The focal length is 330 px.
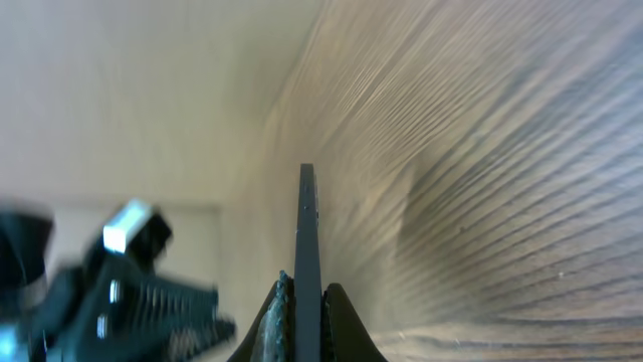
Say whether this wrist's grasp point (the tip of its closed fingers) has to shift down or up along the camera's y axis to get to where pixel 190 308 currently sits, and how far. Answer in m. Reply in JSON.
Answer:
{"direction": "down", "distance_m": 0.049}

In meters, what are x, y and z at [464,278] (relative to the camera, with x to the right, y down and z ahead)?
(0.095, 0.064, 0.212)

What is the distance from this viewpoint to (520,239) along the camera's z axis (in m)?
0.180

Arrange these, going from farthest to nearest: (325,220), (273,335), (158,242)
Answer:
1. (325,220)
2. (158,242)
3. (273,335)

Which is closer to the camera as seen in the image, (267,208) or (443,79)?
(443,79)

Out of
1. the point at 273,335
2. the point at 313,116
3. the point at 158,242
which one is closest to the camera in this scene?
the point at 273,335

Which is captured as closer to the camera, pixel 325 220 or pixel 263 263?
pixel 325 220

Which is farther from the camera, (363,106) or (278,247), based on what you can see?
(278,247)

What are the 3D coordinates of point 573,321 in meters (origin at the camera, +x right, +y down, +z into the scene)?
(0.123, 0.069, 0.157)

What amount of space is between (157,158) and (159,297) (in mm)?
478

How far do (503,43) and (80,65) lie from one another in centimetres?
48.5

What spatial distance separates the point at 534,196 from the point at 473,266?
59 mm

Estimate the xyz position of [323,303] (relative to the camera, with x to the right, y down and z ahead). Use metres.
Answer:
(0.001, 0.030, 0.079)

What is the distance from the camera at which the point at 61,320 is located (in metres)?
0.199

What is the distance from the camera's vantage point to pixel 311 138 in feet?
1.371

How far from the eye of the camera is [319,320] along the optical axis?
73mm

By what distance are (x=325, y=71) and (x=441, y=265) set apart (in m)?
0.262

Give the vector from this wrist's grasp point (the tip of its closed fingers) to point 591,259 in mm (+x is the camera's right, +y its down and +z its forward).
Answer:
(127, 3, 56)

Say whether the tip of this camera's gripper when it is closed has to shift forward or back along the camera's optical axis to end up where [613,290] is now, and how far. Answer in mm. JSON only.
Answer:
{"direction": "forward", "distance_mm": 49}

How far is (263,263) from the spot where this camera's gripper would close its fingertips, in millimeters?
511

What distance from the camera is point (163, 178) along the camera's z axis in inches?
27.34

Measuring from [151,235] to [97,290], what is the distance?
7.1 cm

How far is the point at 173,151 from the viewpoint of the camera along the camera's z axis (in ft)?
2.010

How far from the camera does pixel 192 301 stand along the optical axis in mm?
215

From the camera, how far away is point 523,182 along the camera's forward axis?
0.179m

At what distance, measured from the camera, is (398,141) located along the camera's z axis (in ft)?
0.892

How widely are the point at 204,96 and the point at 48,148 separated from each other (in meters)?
0.303
